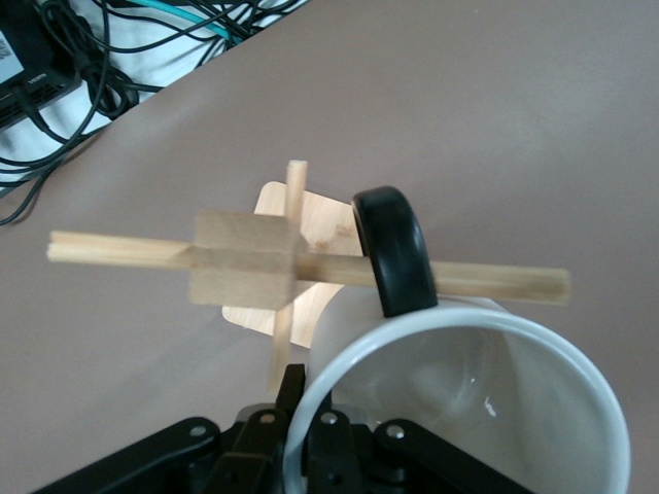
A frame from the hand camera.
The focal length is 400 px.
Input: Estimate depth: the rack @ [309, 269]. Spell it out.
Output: Twelve centimetres.
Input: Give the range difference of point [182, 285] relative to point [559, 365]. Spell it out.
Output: Thirty-two centimetres.
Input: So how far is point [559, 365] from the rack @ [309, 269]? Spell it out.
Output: Nine centimetres.
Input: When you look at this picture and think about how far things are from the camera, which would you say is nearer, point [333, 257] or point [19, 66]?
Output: Point [333, 257].
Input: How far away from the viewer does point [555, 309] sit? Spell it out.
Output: Forty-four centimetres.
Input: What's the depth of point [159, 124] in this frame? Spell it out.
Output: Forty-six centimetres.
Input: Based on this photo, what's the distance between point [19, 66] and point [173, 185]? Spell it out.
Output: Twenty centimetres.
